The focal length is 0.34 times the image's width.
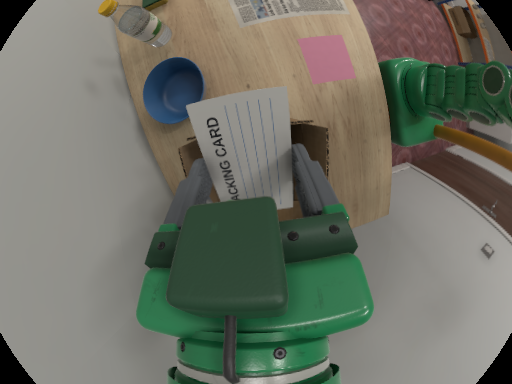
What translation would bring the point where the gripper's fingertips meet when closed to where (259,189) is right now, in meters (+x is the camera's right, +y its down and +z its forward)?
(0.009, 0.023, 0.018)

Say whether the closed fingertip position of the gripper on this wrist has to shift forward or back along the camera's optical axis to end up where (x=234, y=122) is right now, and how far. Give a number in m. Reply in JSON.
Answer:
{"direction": "back", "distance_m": 0.029}

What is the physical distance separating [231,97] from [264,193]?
3.88 inches

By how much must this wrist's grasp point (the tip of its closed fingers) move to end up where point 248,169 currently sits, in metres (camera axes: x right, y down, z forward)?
(-0.001, 0.005, 0.001)

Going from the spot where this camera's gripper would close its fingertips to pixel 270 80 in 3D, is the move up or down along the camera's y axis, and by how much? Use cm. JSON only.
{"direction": "up", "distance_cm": 22.3}

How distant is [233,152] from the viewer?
14.5 cm

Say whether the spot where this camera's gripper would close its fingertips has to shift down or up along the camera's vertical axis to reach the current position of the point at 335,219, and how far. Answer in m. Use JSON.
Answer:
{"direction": "down", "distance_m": 0.037}

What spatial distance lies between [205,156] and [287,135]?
72 mm

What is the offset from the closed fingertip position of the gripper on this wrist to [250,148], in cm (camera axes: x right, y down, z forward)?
(0.1, -1.1, -1.3)

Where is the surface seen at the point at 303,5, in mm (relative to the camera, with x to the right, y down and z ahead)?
(114, -446, 238)

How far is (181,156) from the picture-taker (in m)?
0.20

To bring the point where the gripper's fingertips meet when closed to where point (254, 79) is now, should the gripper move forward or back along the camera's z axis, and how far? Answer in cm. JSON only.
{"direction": "forward", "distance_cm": 18.0}

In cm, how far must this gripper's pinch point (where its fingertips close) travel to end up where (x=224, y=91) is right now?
28.6

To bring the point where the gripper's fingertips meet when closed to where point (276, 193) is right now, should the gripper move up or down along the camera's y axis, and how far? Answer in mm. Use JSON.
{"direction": "down", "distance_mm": 27}

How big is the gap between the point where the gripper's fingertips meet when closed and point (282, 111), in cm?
5.5

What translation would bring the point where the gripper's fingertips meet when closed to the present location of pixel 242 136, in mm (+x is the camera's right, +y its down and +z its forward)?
(-5, -19, -21)

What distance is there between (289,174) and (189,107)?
4.15 inches

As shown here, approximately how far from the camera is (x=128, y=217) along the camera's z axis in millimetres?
289

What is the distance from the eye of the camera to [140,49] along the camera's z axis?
27.9cm

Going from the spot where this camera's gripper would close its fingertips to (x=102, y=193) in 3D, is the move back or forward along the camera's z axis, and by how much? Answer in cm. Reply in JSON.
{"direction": "forward", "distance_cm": 7.9}
